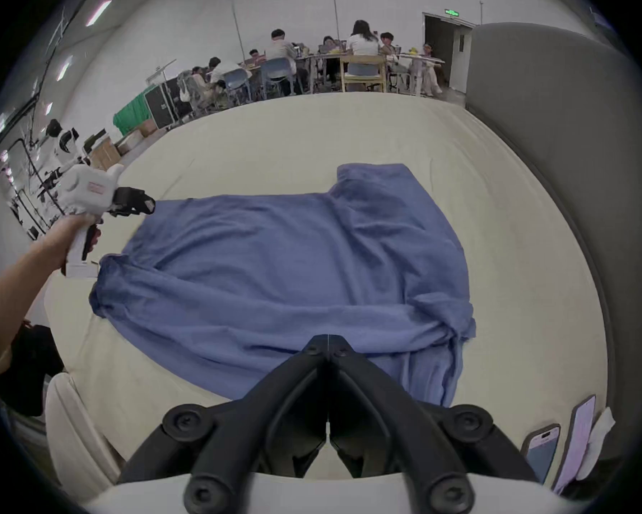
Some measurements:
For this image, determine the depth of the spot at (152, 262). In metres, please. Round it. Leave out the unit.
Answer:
0.29
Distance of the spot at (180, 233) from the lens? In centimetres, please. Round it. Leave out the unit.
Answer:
32
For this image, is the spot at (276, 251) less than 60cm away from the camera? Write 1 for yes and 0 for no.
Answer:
1
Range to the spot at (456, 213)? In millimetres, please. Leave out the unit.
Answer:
280
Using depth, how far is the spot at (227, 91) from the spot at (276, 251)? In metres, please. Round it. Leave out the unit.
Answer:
3.86
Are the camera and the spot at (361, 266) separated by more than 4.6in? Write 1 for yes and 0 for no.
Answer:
1
